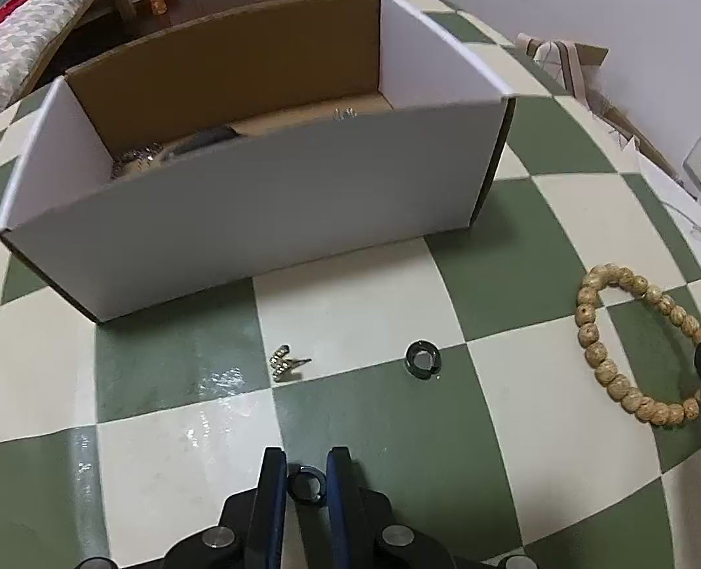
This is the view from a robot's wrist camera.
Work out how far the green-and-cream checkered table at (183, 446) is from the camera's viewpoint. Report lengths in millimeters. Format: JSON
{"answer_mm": 128}

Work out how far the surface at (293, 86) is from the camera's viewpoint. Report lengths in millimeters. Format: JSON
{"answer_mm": 214}

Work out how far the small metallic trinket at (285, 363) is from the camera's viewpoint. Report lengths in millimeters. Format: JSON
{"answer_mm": 145}

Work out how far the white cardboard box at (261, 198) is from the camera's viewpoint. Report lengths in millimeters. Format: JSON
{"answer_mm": 129}

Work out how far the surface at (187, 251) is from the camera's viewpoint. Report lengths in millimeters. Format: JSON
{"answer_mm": 138}

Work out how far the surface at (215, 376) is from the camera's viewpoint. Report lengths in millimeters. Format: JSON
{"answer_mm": 142}

